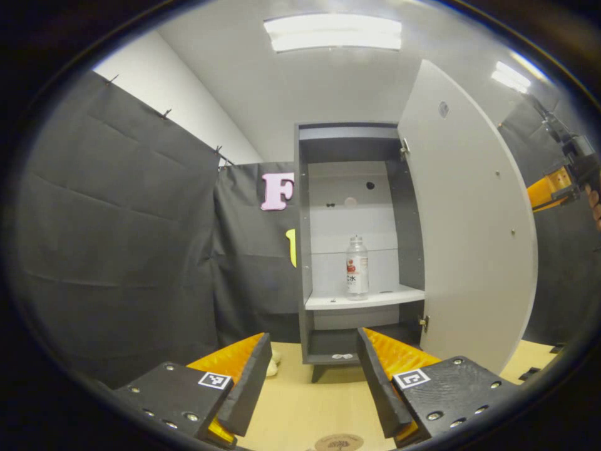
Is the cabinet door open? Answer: Yes, the cabinet door is open.
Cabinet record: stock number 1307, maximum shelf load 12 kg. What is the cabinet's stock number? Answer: 1307
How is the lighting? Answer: Bright indoor ceiling lighting.
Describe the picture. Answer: A fisheye view shows two gripper fingers in front of an open grey cabinet with a clear bottle on its shelf, beside black curtains.
Measure the grey cabinet @ 408,222 to the white shelf @ 373,299, straight line. I need it in cm. Round it. Answer: Approximately 37 centimeters.
